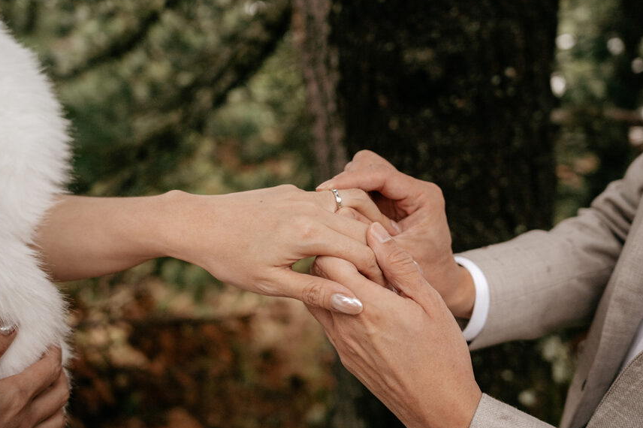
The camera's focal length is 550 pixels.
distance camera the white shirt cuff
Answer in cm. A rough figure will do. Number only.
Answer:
53
